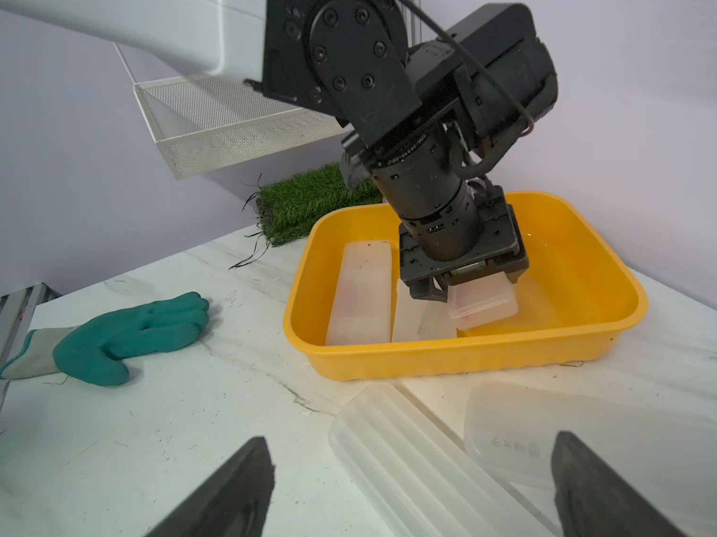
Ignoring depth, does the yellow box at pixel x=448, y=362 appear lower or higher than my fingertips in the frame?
higher
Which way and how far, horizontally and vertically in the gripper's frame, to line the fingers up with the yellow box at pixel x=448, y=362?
right: 4.0 centimeters, then down: 12.8 centimeters
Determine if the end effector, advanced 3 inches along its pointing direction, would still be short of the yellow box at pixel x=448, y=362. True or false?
true
